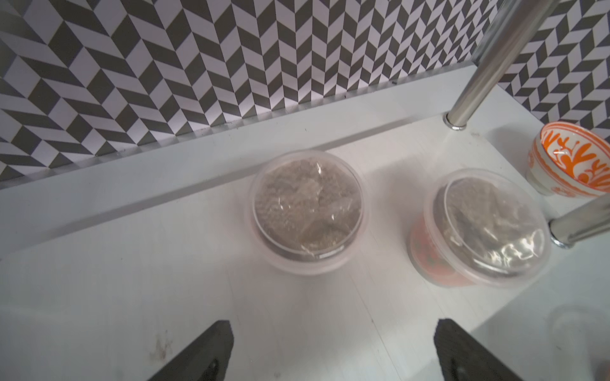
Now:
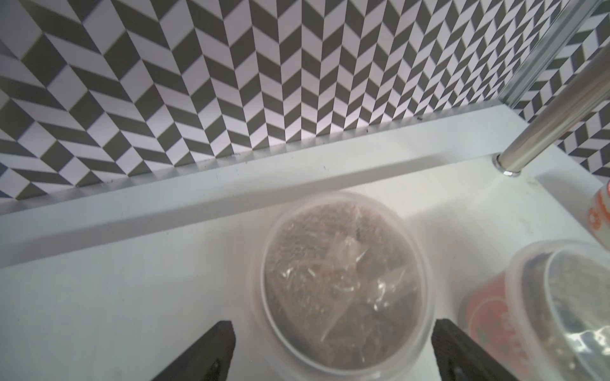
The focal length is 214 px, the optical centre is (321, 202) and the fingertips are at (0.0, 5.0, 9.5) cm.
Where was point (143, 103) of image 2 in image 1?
[146, 78]
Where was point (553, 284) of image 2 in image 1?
[452, 197]
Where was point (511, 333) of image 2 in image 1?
[428, 235]
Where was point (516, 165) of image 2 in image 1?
[460, 120]
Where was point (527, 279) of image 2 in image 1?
[439, 199]
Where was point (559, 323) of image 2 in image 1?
[449, 219]
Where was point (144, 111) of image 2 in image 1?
[147, 85]
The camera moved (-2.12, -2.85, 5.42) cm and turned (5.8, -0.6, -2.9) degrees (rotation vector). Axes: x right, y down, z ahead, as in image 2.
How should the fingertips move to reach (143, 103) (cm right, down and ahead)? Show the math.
Same point in image 1: (146, 78)
Lens distortion: small, but non-square pixels can throw off triangulation
Depth by eye ≈ 20.7 cm
Right of the camera ≈ -17.3 cm
Down from the camera ≈ -9.0 cm
From the fingertips = (right, down, depth) - fingertips = (-17.3, -9.0, 20.7) - (0.0, 5.0, 9.5) = (-17.3, -14.0, 11.2) cm
Between the fingers? no
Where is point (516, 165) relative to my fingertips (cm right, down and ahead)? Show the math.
Same point in image 1: (460, 120)
Lens distortion: small
Corrected for the turn = (460, 120) rotated by (-5.8, 0.6, 2.9) degrees = (462, 150)
Parallax in x = 462 - 516 = -54 px
Pixels from centre = 462 - 321 = 141 px
Depth = (focal length · move right - pixels from centre · move ahead) / parallax = (214 · (-2.12) - 141 · 5.42) / (-54) = (-453.68 - 764.22) / (-54) = -1217.9 / (-54) = 22.6 cm
Right of the camera ≈ 20.5 cm
Down from the camera ≈ -3.7 cm
From the fingertips = (right, down, depth) - fingertips = (20.5, -3.7, 22.6) - (0.0, 5.0, 9.5) = (20.5, -8.7, 13.1) cm
Between the fingers? no
